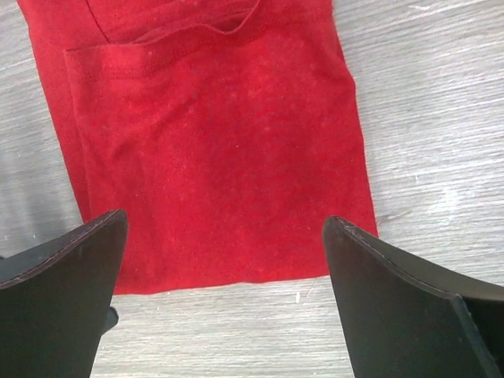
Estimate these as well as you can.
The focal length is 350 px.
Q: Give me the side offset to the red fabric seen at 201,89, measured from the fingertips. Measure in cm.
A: 1.8 cm to the left
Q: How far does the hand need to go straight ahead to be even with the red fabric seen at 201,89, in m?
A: 0.128 m
